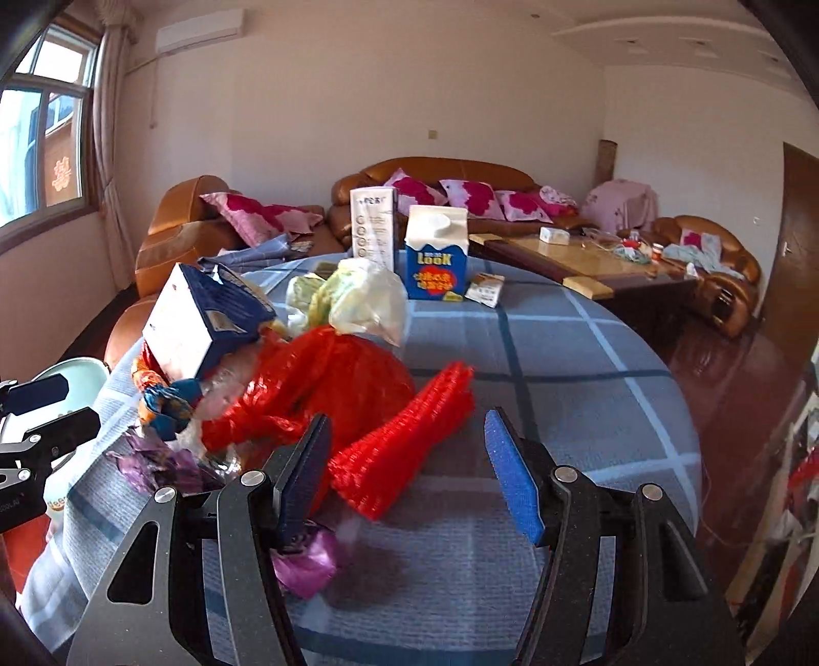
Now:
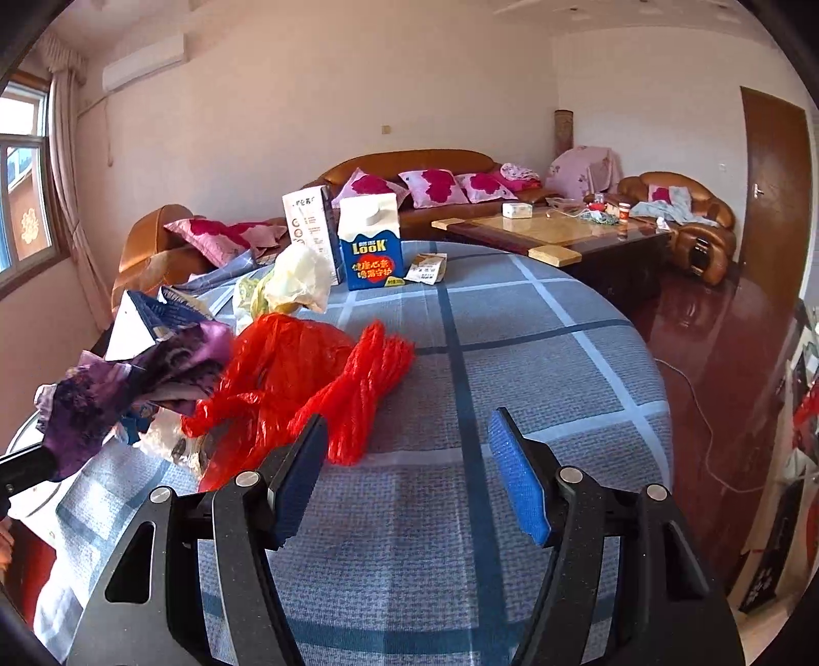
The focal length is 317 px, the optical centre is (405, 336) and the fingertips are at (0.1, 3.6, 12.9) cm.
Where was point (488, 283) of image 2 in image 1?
[545, 315]
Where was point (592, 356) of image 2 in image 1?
[641, 403]
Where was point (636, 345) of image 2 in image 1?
[677, 396]
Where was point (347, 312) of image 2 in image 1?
[407, 324]
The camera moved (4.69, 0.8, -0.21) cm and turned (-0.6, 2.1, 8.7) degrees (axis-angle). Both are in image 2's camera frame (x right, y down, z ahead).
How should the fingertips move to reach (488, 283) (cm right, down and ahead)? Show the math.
Same point in image 1: (545, 315)
Lens distortion: too large to triangulate
Estimated depth ≈ 33.7 cm
Right of the camera ≈ 9.2 cm
Down from the camera ≈ -5.8 cm
Offset = (right, down, depth) - fingertips = (9.2, -5.8, 33.7) - (0.1, 3.6, 12.9) = (9.1, -9.4, 20.8) cm
Is that point where the fingertips would close? no
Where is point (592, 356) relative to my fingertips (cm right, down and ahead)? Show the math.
Same point in image 1: (641, 403)
Lens distortion: too large to triangulate
Estimated depth ≈ 20.3 cm
Right of the camera ≈ 13.7 cm
Down from the camera ≈ 1.5 cm
Offset = (right, down, depth) - fingertips = (13.7, 1.5, 20.3) - (0.1, 3.6, 12.9) = (13.6, -2.1, 7.4) cm
Is that point where the fingertips would close? no
